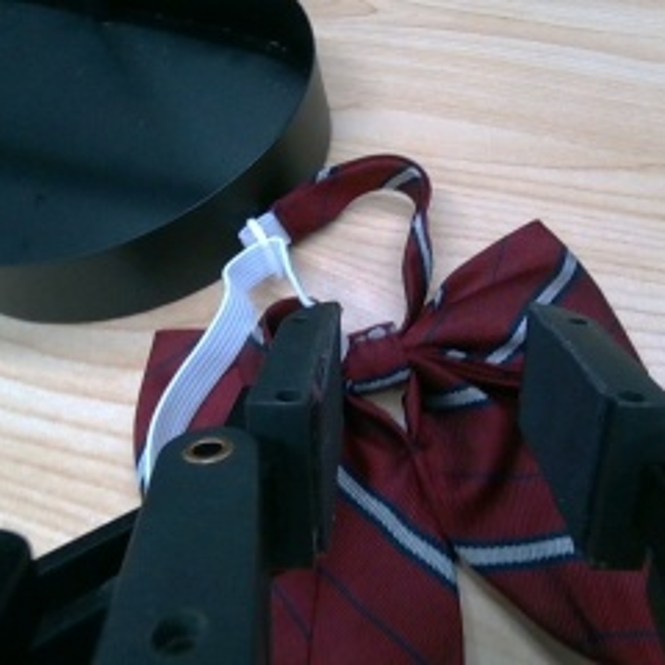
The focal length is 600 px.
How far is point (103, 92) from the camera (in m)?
0.25
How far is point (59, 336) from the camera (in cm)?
18.4
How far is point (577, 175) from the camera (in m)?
0.20
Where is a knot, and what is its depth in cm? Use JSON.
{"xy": [375, 361], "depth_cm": 15.1}
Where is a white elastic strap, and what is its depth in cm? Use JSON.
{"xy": [261, 264], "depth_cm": 17.1}
